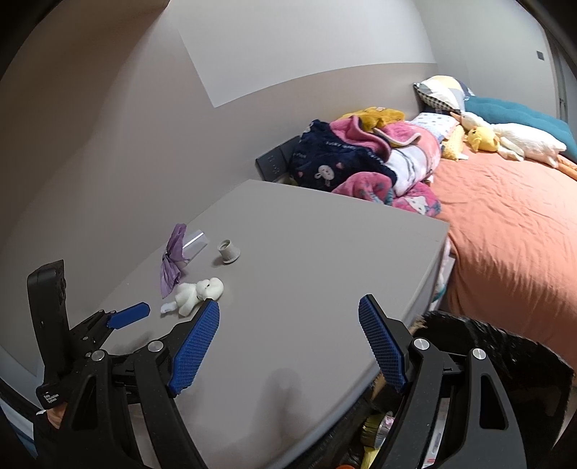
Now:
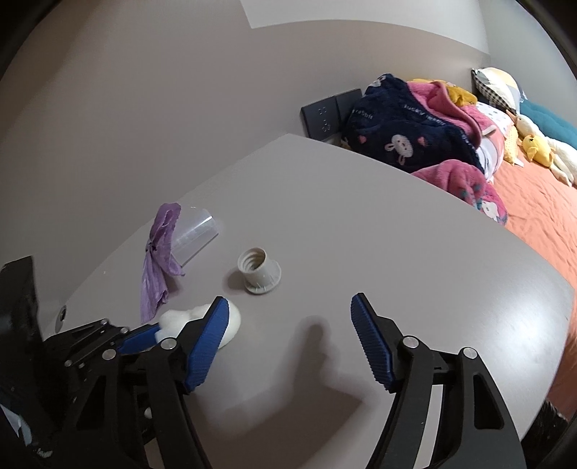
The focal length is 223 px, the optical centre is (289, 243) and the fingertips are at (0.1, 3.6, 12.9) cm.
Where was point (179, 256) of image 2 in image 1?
[185, 257]
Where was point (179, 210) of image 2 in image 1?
[185, 227]
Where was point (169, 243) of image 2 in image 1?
[181, 245]
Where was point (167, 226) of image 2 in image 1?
[180, 234]
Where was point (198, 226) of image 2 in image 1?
[195, 239]
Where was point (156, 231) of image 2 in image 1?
[173, 239]
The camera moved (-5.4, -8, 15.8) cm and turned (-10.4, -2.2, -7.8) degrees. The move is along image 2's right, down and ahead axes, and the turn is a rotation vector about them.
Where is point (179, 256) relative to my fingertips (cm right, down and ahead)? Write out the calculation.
Same point in image 1: (185, 257)
Lens distortion: small
Corrected for the turn = (185, 257) rotated by (10.4, 2.2, 7.8) degrees = (196, 203)
Parallax in y = 203 - 256 = -53 px
Pixels from centre = 203 - 243 = -40 px
Depth = (focal length * move down - pixels from centre * move ahead) / parallax = (223 * (-8) - (-40) * 15.8) / (-53) = (-1784 - (-632)) / (-53) = -1152 / (-53) = 21.7 cm
Right of the camera ~ -11.8 cm
Down from the camera ~ 1.4 cm
Offset = (right, down, depth) - fingertips = (-11.8, 1.4, 21.7) - (0.1, 3.6, 12.9) = (-11.9, -2.2, 8.8) cm
Between the fingers? no
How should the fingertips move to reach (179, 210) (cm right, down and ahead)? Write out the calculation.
Same point in image 1: (185, 227)
Lens distortion: small
Corrected for the turn = (185, 227) rotated by (10.4, 2.2, 7.8) degrees = (198, 172)
Parallax in y = 172 - 210 = -38 px
Pixels from centre = 172 - 243 = -71 px
Depth = (focal length * move down - pixels from centre * move ahead) / parallax = (223 * (-8) - (-71) * 15.8) / (-38) = (-1784 - (-1121.8)) / (-38) = -662.2 / (-38) = 17.4 cm
Right of the camera ~ -9.5 cm
Down from the camera ~ -2.8 cm
Offset = (right, down, depth) - fingertips = (-9.5, -2.8, 17.4) - (0.1, 3.6, 12.9) = (-9.6, -6.4, 4.5) cm
Between the fingers? no
